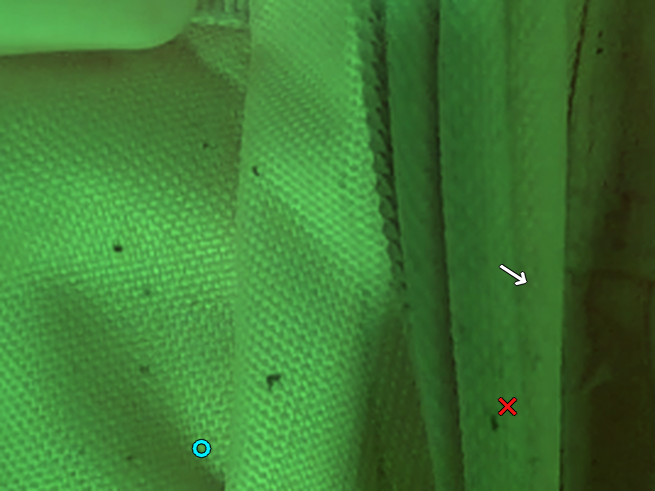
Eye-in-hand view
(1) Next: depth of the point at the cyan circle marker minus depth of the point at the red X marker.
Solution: 3.7 centimeters
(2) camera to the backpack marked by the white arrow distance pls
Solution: 7.1 centimeters
